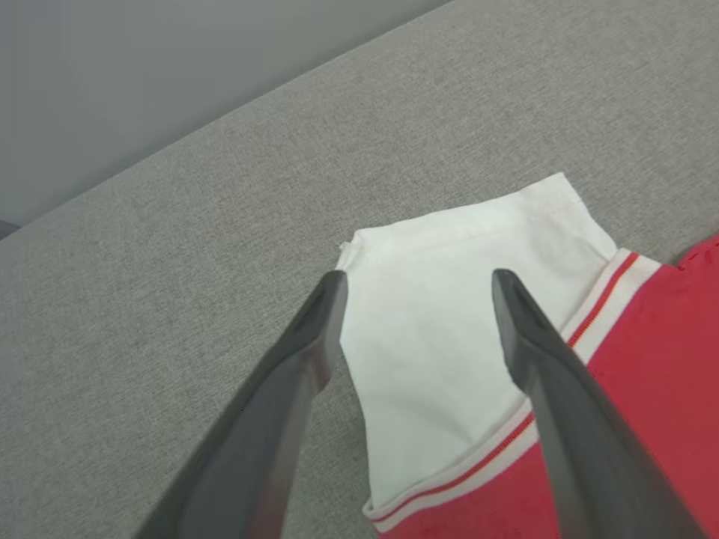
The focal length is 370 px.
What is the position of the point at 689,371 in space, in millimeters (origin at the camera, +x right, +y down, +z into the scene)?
(147, 47, 145)

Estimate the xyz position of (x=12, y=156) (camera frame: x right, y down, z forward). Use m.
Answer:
(-0.384, -0.125, 0.430)

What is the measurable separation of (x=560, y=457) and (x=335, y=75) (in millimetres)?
244

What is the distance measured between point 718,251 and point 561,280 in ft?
0.263

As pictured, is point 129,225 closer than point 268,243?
No

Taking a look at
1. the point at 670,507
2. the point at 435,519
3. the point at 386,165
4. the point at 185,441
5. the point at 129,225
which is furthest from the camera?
the point at 129,225

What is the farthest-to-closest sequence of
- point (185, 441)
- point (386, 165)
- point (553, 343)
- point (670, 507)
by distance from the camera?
point (386, 165)
point (185, 441)
point (553, 343)
point (670, 507)

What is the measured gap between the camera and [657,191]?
0.557 ft

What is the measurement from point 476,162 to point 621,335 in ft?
0.366

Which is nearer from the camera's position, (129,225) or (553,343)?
(553,343)

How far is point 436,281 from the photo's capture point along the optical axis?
17.4 cm

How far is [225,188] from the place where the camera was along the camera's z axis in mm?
218

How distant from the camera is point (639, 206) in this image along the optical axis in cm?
16.9

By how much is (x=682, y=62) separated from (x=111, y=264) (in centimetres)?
35.4

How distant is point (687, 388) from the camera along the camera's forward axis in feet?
0.472

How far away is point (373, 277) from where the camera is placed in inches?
7.10

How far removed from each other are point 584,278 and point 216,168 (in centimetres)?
21.1

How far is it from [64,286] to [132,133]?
12.56 inches

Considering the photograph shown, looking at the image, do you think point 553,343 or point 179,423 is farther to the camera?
point 179,423

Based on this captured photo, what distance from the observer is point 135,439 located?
18.3 cm

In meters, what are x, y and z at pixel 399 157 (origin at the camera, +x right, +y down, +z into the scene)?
(0.022, -0.063, 0.202)

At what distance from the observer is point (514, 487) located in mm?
146

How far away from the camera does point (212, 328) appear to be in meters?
0.191
